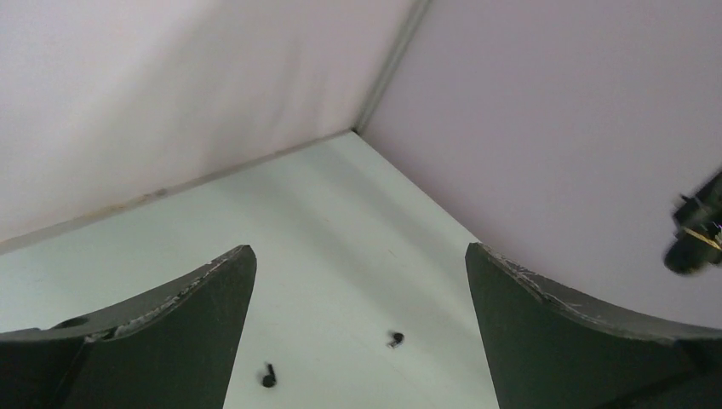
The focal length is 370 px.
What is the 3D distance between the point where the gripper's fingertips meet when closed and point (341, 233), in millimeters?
560

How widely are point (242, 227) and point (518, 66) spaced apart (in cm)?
63.1

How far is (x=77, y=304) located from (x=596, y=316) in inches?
21.63

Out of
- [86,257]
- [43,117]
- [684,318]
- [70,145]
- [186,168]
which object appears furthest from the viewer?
[684,318]

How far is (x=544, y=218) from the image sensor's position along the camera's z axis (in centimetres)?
82.9

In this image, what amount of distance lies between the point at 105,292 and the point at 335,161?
0.52 meters

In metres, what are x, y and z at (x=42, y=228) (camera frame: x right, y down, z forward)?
(-0.426, 0.031, 0.480)

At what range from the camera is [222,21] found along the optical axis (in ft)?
1.58

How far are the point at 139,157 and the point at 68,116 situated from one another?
4.62 inches

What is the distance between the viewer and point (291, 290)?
577 millimetres

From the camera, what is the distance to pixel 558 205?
0.80 m

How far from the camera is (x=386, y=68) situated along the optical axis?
901mm

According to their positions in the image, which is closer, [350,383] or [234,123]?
[350,383]

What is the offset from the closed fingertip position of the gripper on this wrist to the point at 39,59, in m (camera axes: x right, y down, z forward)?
(-0.318, -0.163, 0.209)

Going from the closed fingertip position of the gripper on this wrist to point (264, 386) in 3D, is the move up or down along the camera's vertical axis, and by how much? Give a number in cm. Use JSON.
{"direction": "down", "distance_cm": 21.3}

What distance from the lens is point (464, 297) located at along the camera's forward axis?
72.9 centimetres

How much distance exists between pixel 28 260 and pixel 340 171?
1.807ft

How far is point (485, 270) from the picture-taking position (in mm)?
125

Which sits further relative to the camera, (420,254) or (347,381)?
(420,254)

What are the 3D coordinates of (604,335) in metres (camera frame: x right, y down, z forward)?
(0.042, 0.022, 0.063)

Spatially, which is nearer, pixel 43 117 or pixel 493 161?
pixel 43 117

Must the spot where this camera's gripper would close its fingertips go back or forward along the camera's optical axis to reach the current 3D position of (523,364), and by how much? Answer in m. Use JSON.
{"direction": "back", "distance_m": 0.054}

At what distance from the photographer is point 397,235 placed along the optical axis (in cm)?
77.1

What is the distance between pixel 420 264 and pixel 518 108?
393 millimetres

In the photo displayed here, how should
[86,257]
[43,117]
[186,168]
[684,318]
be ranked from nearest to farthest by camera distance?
[43,117] < [86,257] < [186,168] < [684,318]

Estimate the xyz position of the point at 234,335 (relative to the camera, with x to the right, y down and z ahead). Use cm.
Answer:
(-4.5, 4.5, 12.7)

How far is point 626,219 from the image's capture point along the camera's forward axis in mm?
738
